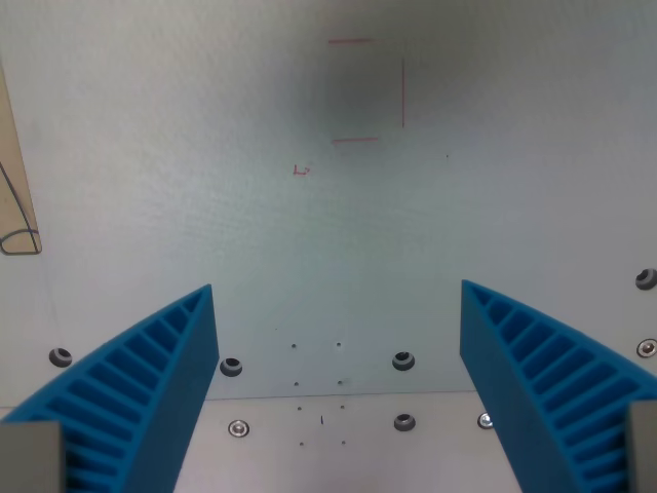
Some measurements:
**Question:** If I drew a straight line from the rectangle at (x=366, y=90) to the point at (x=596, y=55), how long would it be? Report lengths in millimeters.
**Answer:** Close to 117 mm.

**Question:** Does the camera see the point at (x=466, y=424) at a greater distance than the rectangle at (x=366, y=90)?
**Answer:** yep

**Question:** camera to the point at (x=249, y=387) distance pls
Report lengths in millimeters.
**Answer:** The camera is 400 mm from the point at (x=249, y=387).

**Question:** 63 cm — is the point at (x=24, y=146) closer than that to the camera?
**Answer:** yep

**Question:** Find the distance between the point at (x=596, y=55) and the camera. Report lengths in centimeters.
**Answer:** About 31.7 cm.

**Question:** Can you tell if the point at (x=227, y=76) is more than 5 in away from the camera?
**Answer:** yep

